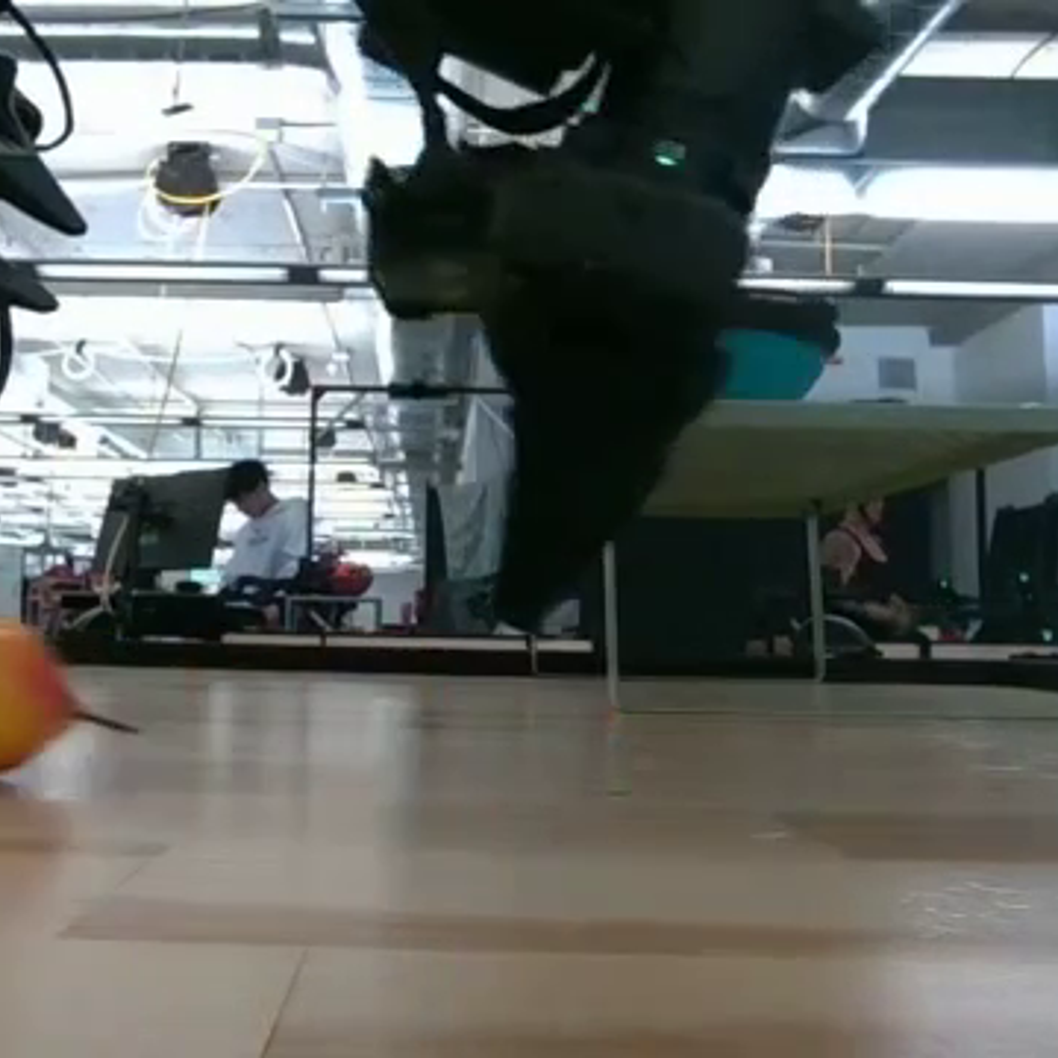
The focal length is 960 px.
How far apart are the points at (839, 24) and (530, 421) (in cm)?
16.3
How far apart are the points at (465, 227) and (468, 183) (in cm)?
1.7
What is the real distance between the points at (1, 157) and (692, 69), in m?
0.243
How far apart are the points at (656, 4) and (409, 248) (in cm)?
10.1
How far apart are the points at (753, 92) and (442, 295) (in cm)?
10.7
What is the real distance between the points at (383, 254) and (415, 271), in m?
0.014
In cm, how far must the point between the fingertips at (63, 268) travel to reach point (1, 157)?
4.3
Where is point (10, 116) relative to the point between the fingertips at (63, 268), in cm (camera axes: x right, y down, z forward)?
-1.9, -5.7, -0.4
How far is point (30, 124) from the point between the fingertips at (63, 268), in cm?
11.2
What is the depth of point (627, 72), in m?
0.280
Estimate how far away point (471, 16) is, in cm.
27.4
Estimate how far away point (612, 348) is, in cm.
23.1
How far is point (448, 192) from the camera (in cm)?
26.0
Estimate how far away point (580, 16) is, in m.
0.278
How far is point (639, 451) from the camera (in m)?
0.243
